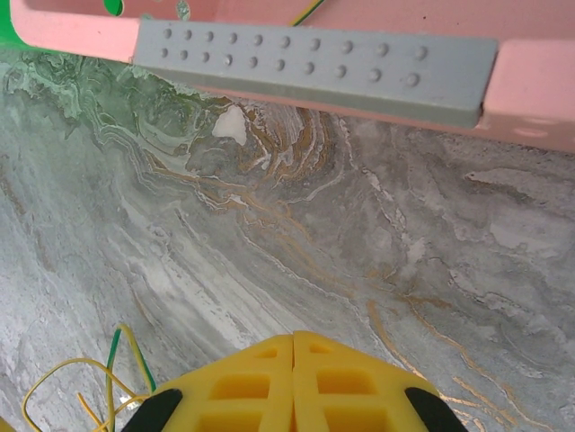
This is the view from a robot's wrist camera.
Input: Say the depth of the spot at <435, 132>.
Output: 132 millimeters
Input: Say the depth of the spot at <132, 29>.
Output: 86 millimeters
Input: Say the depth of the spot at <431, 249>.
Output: 131 millimeters
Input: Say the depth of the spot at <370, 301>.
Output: 140 millimeters
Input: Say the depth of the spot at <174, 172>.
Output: 189 millimeters
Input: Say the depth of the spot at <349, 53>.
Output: 61 millimeters
